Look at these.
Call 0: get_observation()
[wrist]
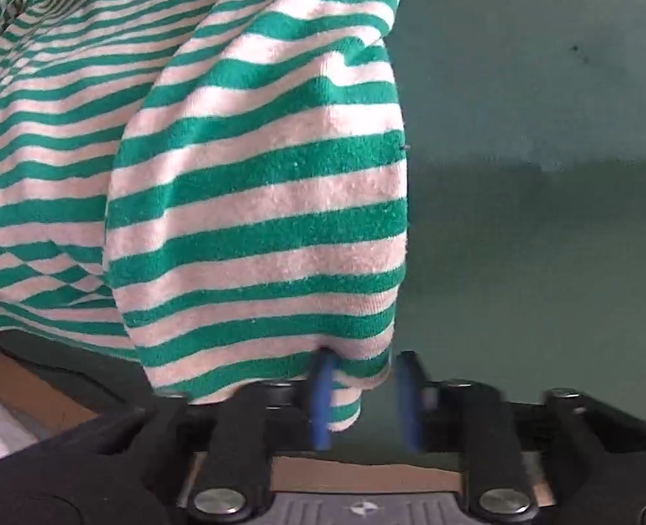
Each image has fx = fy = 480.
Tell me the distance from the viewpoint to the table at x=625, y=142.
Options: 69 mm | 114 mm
114 mm
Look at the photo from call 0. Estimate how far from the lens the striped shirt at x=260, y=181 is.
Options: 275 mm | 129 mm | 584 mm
129 mm
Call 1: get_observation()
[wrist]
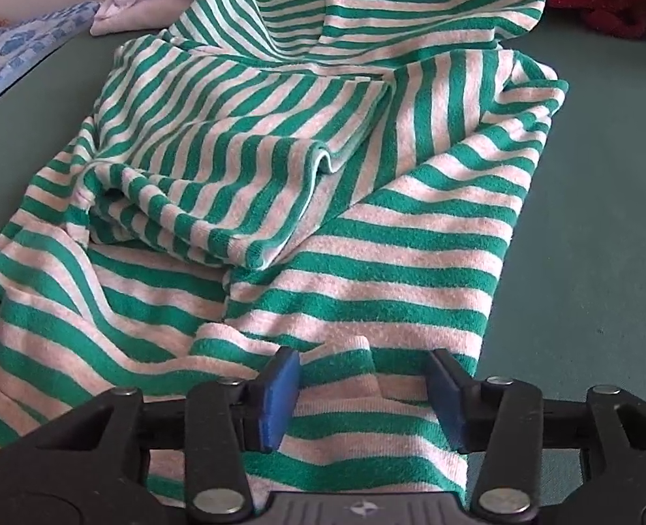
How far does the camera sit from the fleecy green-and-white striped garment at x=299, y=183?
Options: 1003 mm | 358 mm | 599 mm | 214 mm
214 mm
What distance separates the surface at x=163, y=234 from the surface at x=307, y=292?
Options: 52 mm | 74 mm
74 mm
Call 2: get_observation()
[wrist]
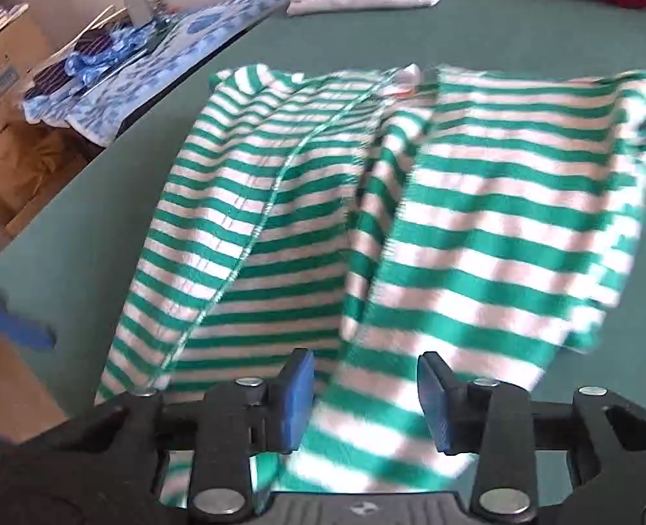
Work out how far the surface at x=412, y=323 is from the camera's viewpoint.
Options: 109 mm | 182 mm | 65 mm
182 mm
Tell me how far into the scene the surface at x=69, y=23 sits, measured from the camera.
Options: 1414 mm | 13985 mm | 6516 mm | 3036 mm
1414 mm
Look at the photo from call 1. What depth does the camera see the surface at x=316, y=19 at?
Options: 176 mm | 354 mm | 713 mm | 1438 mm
354 mm
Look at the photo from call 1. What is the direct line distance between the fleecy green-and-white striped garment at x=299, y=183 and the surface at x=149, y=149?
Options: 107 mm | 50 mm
107 mm
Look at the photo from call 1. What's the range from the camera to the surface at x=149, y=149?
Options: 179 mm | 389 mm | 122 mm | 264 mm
264 mm
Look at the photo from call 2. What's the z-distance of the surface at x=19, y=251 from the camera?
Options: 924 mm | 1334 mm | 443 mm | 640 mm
443 mm
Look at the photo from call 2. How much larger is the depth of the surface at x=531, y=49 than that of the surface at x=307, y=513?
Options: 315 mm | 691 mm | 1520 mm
315 mm
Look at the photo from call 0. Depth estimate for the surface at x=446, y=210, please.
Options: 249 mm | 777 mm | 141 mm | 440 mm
141 mm
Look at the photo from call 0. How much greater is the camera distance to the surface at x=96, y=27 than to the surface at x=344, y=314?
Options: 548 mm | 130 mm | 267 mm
130 mm
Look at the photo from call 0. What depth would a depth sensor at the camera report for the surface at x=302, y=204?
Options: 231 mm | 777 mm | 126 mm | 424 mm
126 mm
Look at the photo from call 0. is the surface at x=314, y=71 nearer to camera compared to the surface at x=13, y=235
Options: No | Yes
Yes
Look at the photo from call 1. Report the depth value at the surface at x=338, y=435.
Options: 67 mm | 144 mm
144 mm
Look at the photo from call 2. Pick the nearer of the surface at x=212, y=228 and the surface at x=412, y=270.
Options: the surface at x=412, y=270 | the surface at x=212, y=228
the surface at x=412, y=270
